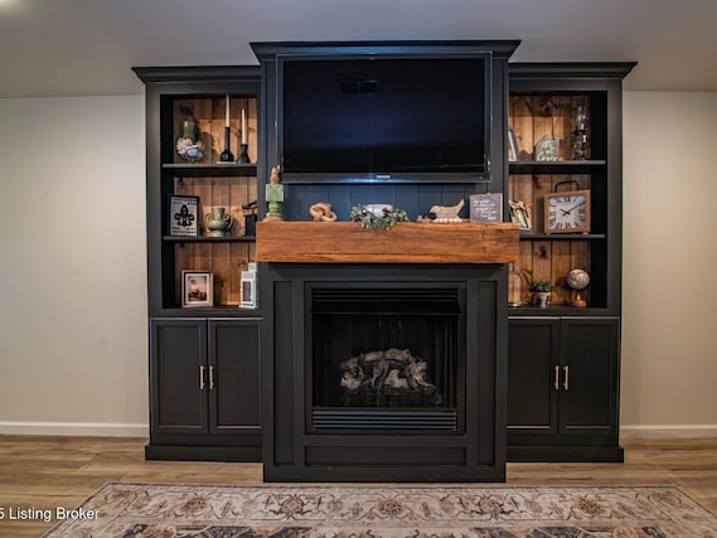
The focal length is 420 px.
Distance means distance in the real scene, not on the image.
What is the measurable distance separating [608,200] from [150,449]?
3531mm

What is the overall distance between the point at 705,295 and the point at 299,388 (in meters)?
3.12

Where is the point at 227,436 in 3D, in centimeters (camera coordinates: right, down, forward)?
(-90, 114, 288)

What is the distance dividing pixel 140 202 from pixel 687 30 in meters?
3.73

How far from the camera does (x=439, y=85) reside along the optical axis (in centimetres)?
254

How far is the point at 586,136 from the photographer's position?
3.01m

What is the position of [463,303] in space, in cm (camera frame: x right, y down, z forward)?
(63, 20, 251)

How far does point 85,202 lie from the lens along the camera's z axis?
3293 mm

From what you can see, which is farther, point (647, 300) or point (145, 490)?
point (647, 300)

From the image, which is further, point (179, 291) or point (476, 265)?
point (179, 291)

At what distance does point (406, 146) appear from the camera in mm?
2555

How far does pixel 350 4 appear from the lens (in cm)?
212

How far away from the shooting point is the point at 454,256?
2425 mm

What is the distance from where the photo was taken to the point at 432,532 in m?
2.07

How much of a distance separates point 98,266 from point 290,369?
1.88 m

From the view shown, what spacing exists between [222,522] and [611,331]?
8.68 feet

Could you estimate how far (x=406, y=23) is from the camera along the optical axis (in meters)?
2.30

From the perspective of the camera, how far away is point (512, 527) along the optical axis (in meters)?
2.11

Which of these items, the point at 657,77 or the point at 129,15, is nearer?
the point at 129,15

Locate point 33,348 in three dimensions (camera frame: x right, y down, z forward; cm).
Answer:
(-256, 62, 332)

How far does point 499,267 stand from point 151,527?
7.61ft
